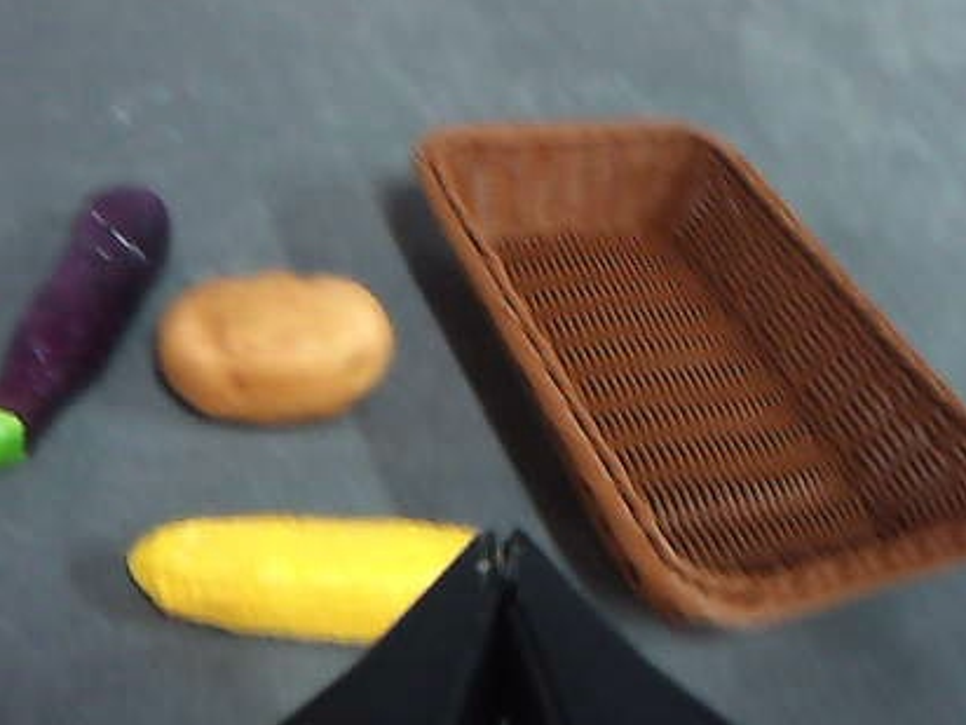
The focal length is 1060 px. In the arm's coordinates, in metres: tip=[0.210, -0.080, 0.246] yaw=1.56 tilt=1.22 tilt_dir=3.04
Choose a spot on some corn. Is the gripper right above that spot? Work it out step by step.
Corn: at (296, 576)
Where the gripper would land: below the picture
Gap right in the picture ≈ -0.022 m
Gap up in the picture ≈ 0.140 m
Picture right, in the arm's axes = (cos(yaw), sin(yaw)) = (cos(1.56), sin(1.56)) = (0.011, 1.000)
Picture up, in the arm's axes = (-sin(yaw), cos(yaw)) = (-1.000, 0.011)
Move = gap right × picture right + gap up × picture up = -0.022 × (0.011, 1.000) + 0.140 × (-1.000, 0.011) = (-0.140, -0.020) m
New position = tip + move = (0.210, -0.080) + (-0.140, -0.020) = (0.070, -0.100) m
Length of the move = √((-0.140)² + (-0.020)²) = 0.141 m
Lined up (within 0.02 m)? 0.141 ≥ 0.02, so no
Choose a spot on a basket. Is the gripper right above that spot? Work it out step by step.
Basket: at (718, 350)
Where the gripper would land: below the picture
Gap right in the picture ≈ 0.170 m
Gap up in the picture ≈ 0.332 m
Picture right, in the arm's axes = (cos(yaw), sin(yaw)) = (cos(1.56), sin(1.56)) = (0.011, 1.000)
Picture up, in the arm's axes = (-sin(yaw), cos(yaw)) = (-1.000, 0.011)
Move = gap right × picture right + gap up × picture up = 0.170 × (0.011, 1.000) + 0.332 × (-1.000, 0.011) = (-0.330, 0.174) m
New position = tip + move = (0.210, -0.080) + (-0.330, 0.174) = (-0.120, 0.094) m
Length of the move = √((-0.330)² + 0.174²) = 0.373 m
Lined up (within 0.02 m)? 0.373 ≥ 0.02, so no
